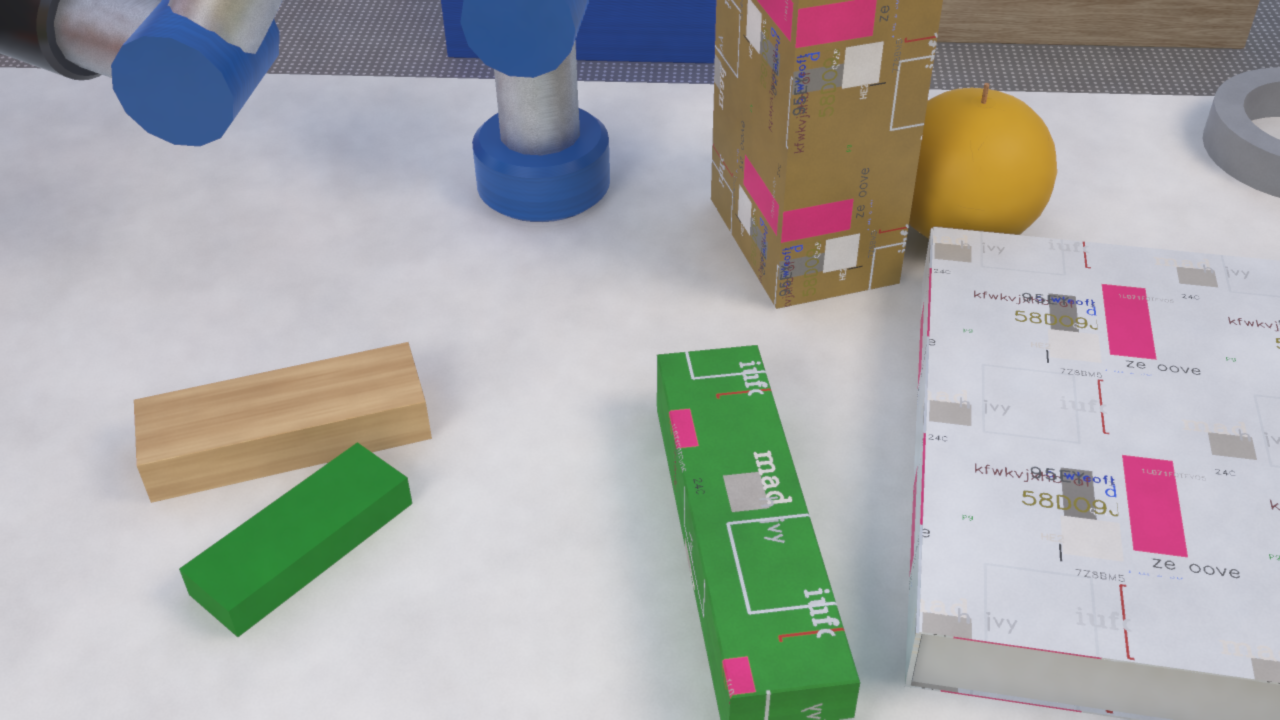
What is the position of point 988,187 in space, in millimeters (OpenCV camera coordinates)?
(168, -83, 631)

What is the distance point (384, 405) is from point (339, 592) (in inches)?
3.41

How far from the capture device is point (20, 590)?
0.523 metres

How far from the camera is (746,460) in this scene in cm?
52.3

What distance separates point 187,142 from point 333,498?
190 mm

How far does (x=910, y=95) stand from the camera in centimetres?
58.7

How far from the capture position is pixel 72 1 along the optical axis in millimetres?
612

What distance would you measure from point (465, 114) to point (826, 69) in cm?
29.2

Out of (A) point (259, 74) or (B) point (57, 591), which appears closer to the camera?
(B) point (57, 591)

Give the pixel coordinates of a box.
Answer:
[751,543]

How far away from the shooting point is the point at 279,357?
2.054ft

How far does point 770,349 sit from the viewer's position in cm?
62.6

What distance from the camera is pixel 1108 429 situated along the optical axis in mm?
536

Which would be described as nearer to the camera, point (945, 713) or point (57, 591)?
point (945, 713)

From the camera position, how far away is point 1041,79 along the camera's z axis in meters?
2.654

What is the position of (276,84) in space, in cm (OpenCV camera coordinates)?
(-22.7, -17.2, 81.8)

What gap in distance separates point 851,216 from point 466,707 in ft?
0.959

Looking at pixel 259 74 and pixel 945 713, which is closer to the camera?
pixel 945 713
